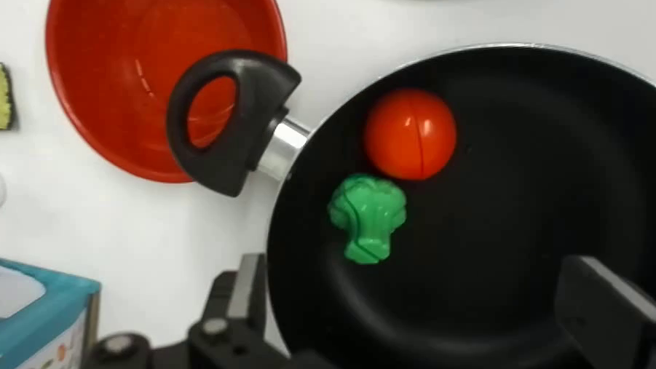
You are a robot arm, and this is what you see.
**What's the camera's distance to the red ball located at (411, 133)? Tell me briefly.**
It's about 310 millimetres away.

**Quick sanity check: the surface at (241, 44) more than 200 millimetres out from the camera?**
Yes.

**If you stretched a string from the surface at (41, 93) straight to the red ball located at (411, 133), how long would it be? Tell me briefly.**
Somewhere around 298 millimetres.

**How do the surface at (654, 121) and the surface at (202, 3) compare, which is closer to the camera? Tell me briefly.**
The surface at (654, 121) is closer to the camera.

**how far away is the surface at (41, 93) from the camera in this shot
Tell me briefly.**
Depth: 419 millimetres.

**Estimate how far from the lens the surface at (201, 143) is. Tell me briefly.**
Its depth is about 382 millimetres.

**How much distance separates the camera from the surface at (62, 361)? Tell me briefly.**
It's about 404 millimetres away.

